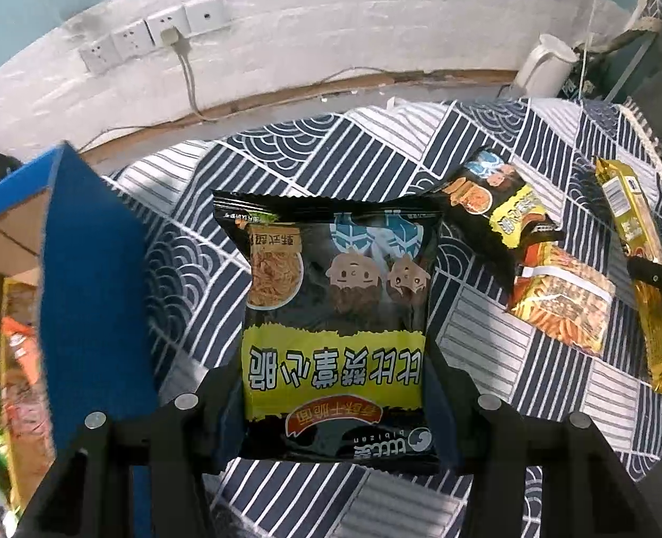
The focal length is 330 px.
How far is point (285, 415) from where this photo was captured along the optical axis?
9.1cm

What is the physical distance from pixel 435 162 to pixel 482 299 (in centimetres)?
12.0

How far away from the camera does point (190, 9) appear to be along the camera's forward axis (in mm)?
457

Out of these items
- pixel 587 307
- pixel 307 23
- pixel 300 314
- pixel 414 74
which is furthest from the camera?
pixel 414 74

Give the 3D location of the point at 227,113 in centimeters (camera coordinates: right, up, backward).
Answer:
(-27.2, 40.3, -75.1)

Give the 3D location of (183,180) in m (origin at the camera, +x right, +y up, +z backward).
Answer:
(-0.119, 0.070, -0.236)

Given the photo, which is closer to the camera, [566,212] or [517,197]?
[517,197]

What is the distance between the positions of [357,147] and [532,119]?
0.661ft

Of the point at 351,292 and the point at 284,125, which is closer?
the point at 351,292

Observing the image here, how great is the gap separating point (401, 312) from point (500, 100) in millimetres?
300

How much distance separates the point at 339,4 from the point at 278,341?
29.09 inches

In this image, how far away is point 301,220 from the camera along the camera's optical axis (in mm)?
104

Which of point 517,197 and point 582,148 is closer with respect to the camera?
point 517,197

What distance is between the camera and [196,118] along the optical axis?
736 mm

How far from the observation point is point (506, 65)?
29.89 inches

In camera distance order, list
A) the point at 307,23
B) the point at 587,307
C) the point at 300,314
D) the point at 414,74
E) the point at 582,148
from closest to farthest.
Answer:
the point at 300,314 < the point at 587,307 < the point at 582,148 < the point at 307,23 < the point at 414,74

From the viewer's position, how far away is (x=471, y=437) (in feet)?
0.23

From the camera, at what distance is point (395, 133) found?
252mm

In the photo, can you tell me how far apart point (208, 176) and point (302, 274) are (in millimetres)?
173

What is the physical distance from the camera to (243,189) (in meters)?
0.23

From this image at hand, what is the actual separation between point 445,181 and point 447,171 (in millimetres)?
26

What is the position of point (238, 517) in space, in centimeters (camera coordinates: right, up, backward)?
(-6.0, -16.1, -15.9)

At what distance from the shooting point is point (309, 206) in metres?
0.10
